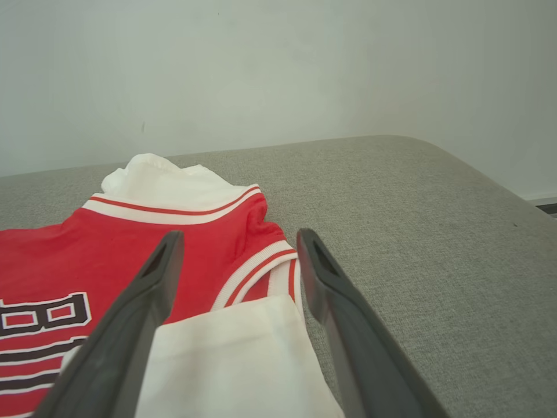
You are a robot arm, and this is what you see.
| distance from camera to point [375, 162] (millimeters) | 349 |
| 3D distance between the folded white sleeve at pixel [232, 360] and point [293, 160] (millimeters) | 261 |
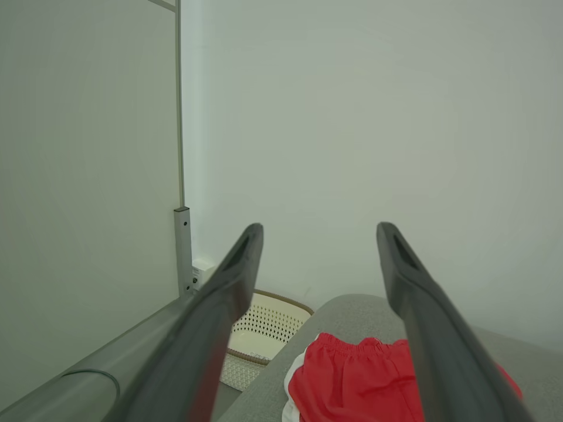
| distance from camera to point [383, 99] (millimeters) | 561 |
| 3D distance between point [84, 106] and the garment at pixel [352, 381] (millimeters) | 651 |
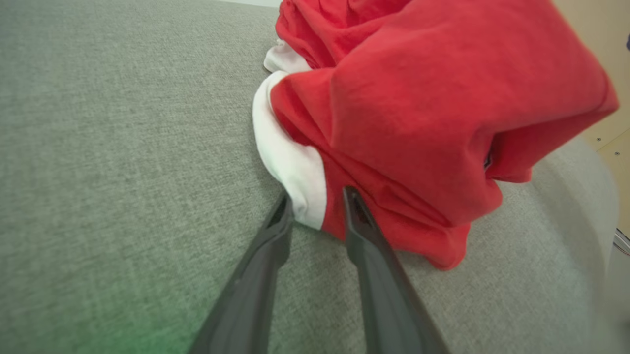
| distance from camera to point [316, 307] (millimeters) | 91 |
| 3D distance between point [61, 78] and point [192, 23] (millimeters) | 110 |
